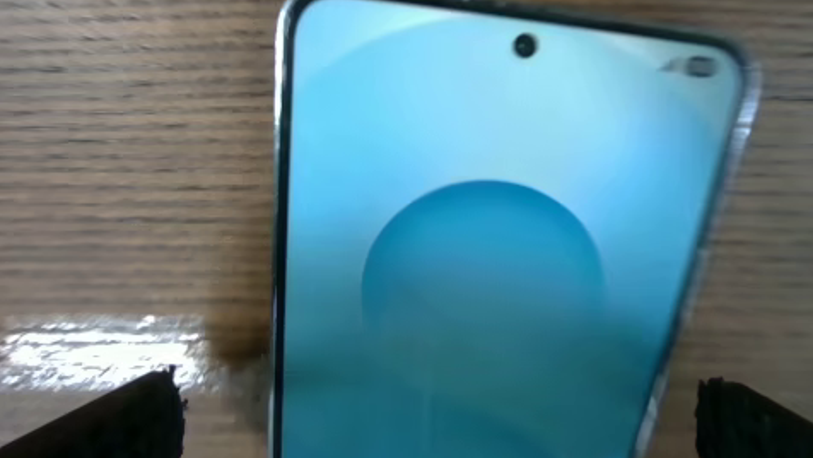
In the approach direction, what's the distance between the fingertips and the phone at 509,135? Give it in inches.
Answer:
0.4 in
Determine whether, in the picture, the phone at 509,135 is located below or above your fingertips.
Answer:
above
